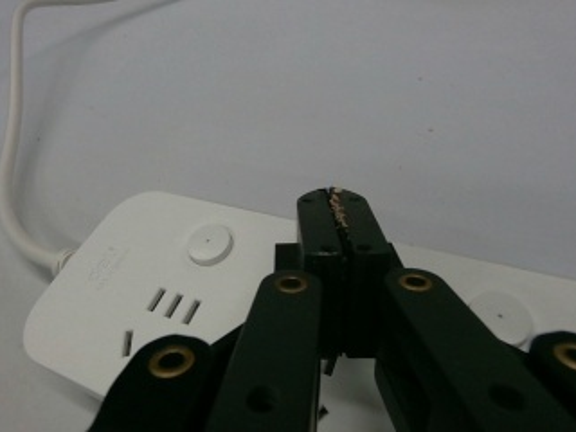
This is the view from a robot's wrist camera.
Estimate how far from the lens the power strip at (155, 270) is.
approximately 12.7cm
Estimate the distance from the camera to the round button at (209, 243).
approximately 12.8cm
how far away is point (159, 315) from the camera in this shot
approximately 11.6cm
Distance between the round button at (209, 243) and the power strip at (155, 270) please
approximately 1.9cm
How far is point (557, 22) away from point (434, 62)?
approximately 8.3cm
Give the depth of point (191, 251) relative to the camera.
approximately 12.7cm
How far apart are point (530, 150) and point (11, 215) in real space, point to point?
approximately 24.0cm
What's the camera depth reading for point (157, 310)?
approximately 11.7cm
